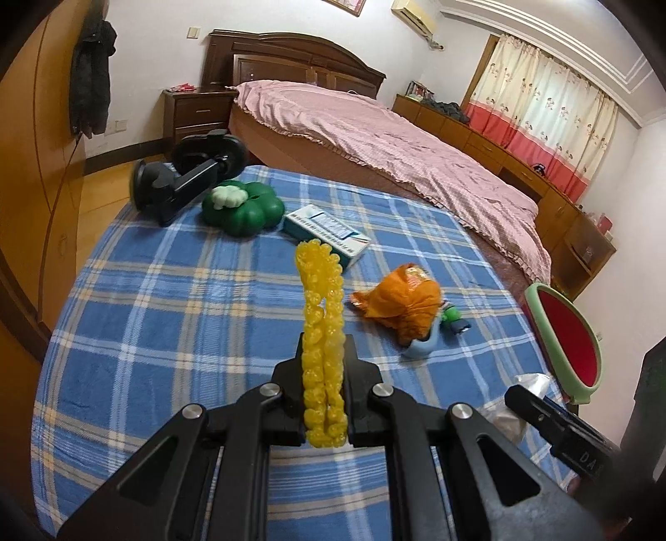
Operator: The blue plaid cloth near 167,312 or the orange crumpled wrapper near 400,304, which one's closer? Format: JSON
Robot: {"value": "blue plaid cloth"}
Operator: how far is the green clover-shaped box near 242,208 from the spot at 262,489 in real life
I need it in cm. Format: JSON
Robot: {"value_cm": 24.7}
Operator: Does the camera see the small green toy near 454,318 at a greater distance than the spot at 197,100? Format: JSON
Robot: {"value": false}
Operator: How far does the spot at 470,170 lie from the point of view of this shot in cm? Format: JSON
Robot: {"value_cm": 135.0}
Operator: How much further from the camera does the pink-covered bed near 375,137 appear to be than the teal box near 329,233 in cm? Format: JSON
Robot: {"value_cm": 78.0}
